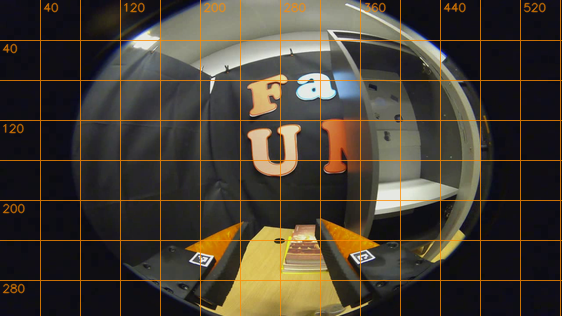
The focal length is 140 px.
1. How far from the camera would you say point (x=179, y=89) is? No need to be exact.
Approximately 63 centimetres.
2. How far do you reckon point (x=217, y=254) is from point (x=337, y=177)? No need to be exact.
Approximately 70 centimetres.
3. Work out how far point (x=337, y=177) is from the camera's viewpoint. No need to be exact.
Approximately 68 centimetres.
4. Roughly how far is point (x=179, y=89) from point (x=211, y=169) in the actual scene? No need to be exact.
Approximately 67 centimetres.
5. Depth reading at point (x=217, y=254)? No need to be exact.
Approximately 7 centimetres.
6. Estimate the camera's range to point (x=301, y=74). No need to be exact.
Approximately 75 centimetres.
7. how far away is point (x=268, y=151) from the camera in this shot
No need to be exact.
Approximately 80 centimetres.
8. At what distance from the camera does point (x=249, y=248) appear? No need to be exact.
Approximately 55 centimetres.
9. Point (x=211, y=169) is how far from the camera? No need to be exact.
Approximately 84 centimetres.
